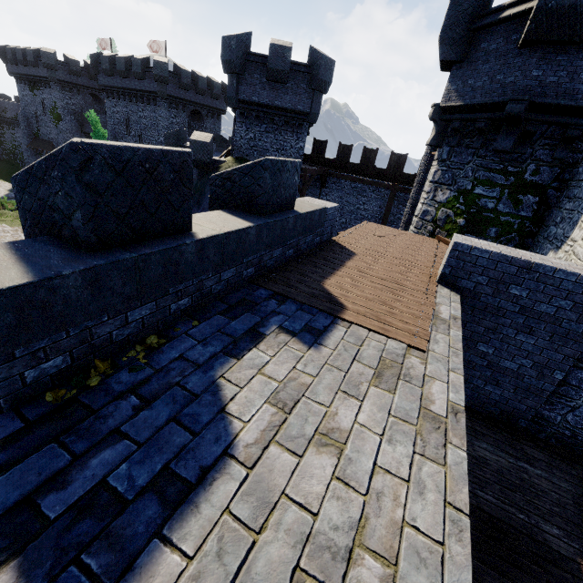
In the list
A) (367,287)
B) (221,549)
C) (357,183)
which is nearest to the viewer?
(221,549)

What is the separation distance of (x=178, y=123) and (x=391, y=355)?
3938 cm

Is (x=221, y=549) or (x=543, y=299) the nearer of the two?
(x=221, y=549)

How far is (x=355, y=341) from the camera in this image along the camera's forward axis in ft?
13.4

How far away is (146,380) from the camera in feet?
9.54

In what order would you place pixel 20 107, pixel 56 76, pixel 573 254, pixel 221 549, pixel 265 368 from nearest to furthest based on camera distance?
pixel 221 549, pixel 265 368, pixel 573 254, pixel 56 76, pixel 20 107

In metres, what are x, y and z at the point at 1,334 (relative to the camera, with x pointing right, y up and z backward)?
(-2.14, -0.32, -2.15)

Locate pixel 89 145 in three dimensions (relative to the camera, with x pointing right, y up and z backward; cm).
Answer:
(-172, 125, -249)

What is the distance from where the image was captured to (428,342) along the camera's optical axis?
4.38 metres

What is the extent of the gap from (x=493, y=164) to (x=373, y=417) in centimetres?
1040

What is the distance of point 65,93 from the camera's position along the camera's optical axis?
3981cm

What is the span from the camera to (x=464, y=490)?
241cm

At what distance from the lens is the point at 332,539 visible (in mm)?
1946

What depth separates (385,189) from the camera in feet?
66.9

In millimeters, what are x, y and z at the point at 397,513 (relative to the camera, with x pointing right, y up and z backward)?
(791, -1654, -2174)

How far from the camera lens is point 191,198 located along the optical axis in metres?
3.69

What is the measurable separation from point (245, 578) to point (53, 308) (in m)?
2.40

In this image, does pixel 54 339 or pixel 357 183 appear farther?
pixel 357 183

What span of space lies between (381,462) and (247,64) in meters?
22.4

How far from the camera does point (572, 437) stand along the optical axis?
662cm

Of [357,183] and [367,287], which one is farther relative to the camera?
[357,183]

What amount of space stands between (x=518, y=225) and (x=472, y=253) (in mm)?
5273

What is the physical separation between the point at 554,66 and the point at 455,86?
301 centimetres
